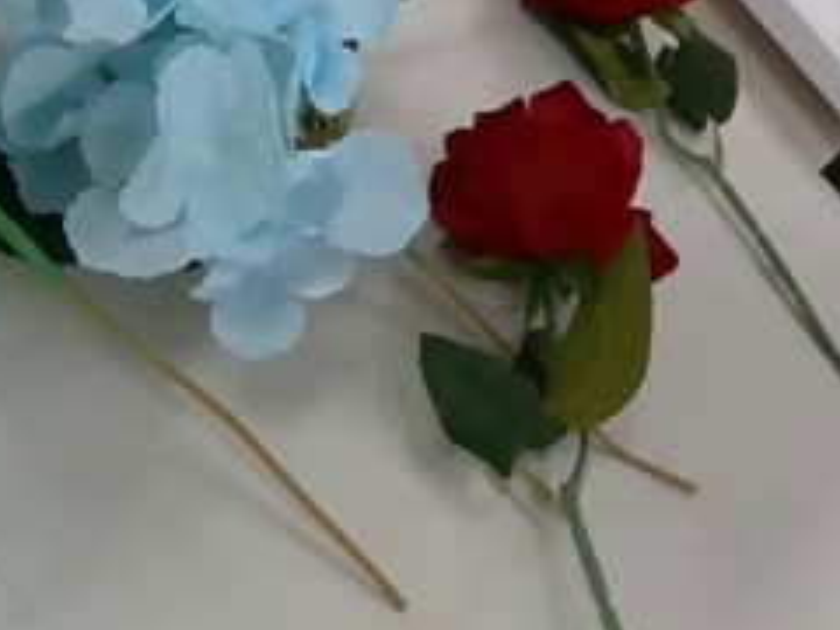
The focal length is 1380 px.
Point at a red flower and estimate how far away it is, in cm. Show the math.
Position in the image: (554, 173)
Endpoints: (547, 259), (571, 86)
Size in pixels = sqrt((571 - 547)^2 + (259 - 86)^2) = 175 px
Physical size: about 6.5 cm
Distance from the camera = focal length * physical size / size in pixels = 1380 * 6.5 / 175 = 51.3 cm
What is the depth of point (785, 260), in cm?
65.4
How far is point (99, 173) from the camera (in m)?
0.37
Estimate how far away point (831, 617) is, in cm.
54.2
